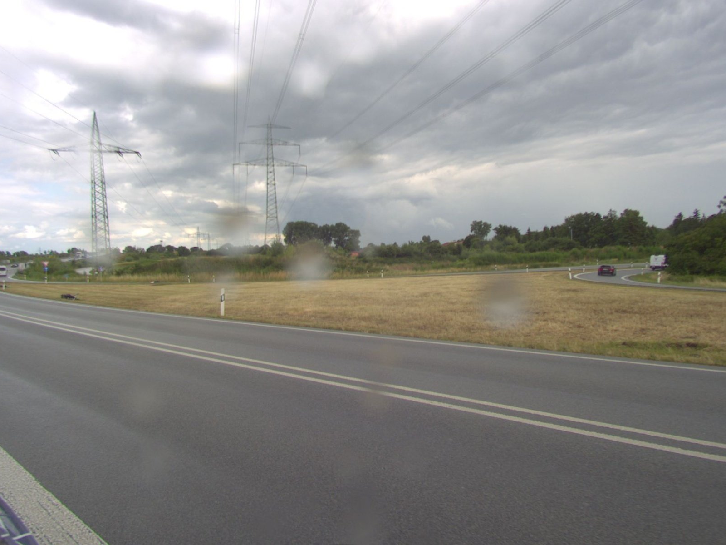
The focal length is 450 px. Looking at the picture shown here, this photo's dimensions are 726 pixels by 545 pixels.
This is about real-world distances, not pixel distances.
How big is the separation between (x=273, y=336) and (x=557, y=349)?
6.40 m

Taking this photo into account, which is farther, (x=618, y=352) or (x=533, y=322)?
(x=533, y=322)

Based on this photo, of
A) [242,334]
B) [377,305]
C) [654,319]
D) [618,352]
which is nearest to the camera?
[618,352]

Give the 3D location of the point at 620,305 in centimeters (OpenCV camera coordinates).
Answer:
(933, 116, 1687)

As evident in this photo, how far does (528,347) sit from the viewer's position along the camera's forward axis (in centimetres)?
924

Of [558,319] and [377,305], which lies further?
[377,305]

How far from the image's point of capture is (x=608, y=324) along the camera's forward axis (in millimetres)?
12123

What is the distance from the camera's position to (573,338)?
35.3 feet

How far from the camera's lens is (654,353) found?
7969 mm

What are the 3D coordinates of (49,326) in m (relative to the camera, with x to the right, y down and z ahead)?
(-10.08, 1.68, 14.16)

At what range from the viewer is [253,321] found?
48.9 ft

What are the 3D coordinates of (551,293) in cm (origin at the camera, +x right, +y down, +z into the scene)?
(1059, 112, 2594)

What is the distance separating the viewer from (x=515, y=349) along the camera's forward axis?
8.76 m

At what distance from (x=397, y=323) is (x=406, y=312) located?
7.75ft

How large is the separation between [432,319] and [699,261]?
49441mm

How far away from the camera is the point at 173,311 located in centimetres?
2094

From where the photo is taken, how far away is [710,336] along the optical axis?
33.0ft

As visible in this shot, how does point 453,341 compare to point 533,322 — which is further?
point 533,322

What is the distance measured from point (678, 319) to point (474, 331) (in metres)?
5.56

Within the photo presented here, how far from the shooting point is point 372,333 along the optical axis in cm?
1177

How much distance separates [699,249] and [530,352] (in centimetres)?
5678

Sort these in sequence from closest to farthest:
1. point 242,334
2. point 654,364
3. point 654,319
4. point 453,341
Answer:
point 654,364
point 453,341
point 242,334
point 654,319

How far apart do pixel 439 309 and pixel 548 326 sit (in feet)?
17.6
